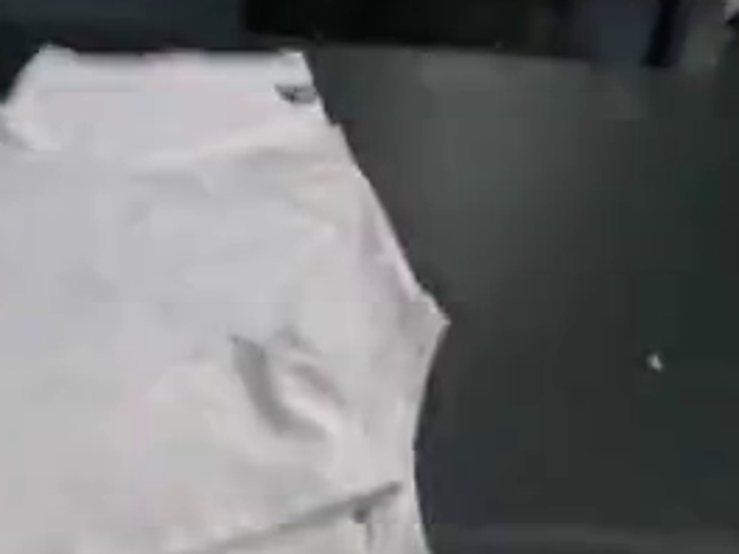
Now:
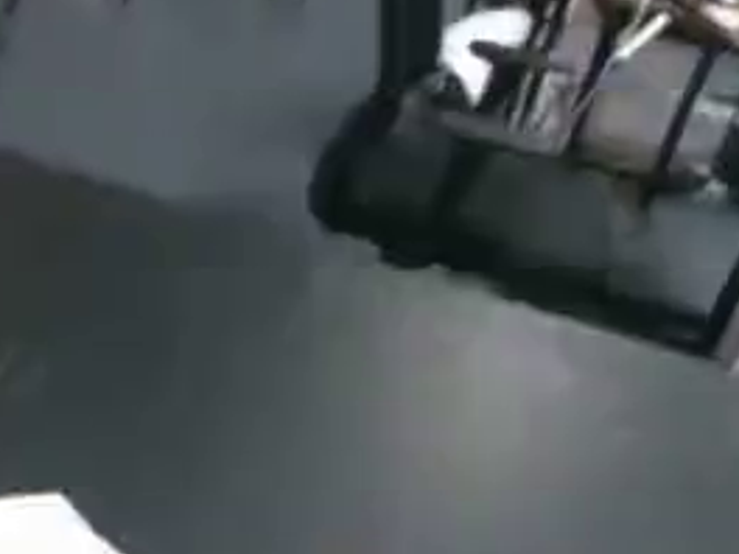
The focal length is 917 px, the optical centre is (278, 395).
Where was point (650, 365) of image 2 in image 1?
[552, 75]
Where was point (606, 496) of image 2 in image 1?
[526, 163]
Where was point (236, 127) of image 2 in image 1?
[147, 6]
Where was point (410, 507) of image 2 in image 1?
[380, 193]
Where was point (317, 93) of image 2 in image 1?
out of view
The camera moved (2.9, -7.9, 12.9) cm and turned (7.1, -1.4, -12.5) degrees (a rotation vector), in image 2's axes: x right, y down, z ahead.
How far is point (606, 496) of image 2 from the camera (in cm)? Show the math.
Same point in image 1: (526, 163)
Lens distortion: small
Corrected for the turn = (526, 163) rotated by (-7.1, 1.4, 12.5) degrees = (577, 339)
Shift in y = 339 - 496 = -157 px
Pixels from centre = 339 - 395 = -56 px
Depth = (focal length × move down - pixels from centre × move ahead) / shift = (917 × (-7.9) - (-56) × 12.9) / (-157) = (-7244.3 - (-722.4)) / (-157) = -6521.9 / (-157) = 41.5 cm
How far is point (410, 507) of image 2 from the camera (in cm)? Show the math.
Same point in image 1: (380, 193)
Lens distortion: small
Corrected for the turn = (380, 193) rotated by (-7.1, 1.4, 12.5) degrees = (429, 337)
Shift in y = 337 - 507 = -170 px
Pixels from centre = 337 - 395 = -58 px
Depth = (focal length × move down - pixels from centre × move ahead) / shift = (917 × (-7.9) - (-58) × 12.9) / (-170) = (-7244.3 - (-748.2)) / (-170) = -6496.1 / (-170) = 38.2 cm
